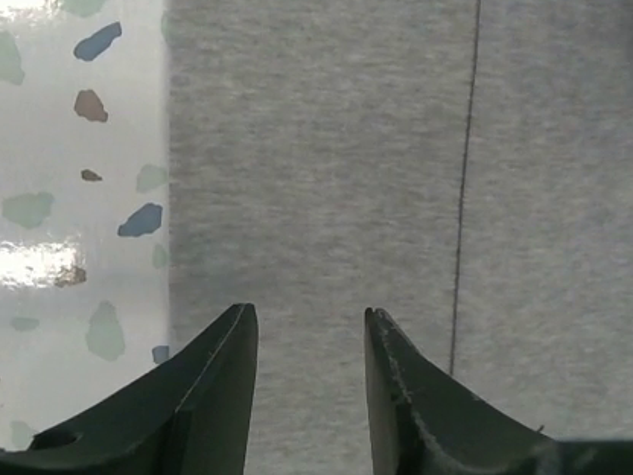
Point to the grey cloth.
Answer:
(455, 79)

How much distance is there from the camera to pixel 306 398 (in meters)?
0.228

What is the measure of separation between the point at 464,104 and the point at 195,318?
124 millimetres

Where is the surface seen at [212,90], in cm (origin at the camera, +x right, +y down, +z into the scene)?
(-3.4, -4.8, 19.3)

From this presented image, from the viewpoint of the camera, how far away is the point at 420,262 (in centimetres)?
22.6

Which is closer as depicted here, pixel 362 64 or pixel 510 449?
pixel 510 449

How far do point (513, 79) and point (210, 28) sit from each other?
0.364 feet

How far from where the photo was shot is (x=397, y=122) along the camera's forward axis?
210mm

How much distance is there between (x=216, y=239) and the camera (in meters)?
0.206

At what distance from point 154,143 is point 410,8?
9.8cm

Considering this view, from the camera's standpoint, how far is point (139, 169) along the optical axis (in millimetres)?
194

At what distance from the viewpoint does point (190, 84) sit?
191mm

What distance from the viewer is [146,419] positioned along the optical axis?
8.1cm

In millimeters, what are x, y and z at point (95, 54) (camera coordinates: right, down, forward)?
(-68, -56, 183)

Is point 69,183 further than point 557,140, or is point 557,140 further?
point 557,140

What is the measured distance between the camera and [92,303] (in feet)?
0.661

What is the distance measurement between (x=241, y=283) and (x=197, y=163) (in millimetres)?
45

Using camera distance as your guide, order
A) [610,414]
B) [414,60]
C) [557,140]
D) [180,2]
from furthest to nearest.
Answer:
[610,414] → [557,140] → [414,60] → [180,2]
